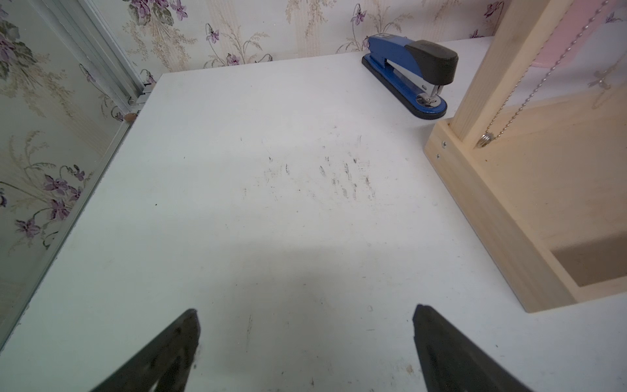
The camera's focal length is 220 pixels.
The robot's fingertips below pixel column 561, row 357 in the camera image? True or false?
False.
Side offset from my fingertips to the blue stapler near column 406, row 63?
11.5 cm to the right, approximately.
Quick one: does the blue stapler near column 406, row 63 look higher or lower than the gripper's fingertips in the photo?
The blue stapler near column 406, row 63 is higher in the photo.
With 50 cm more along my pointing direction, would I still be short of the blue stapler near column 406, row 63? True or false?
false
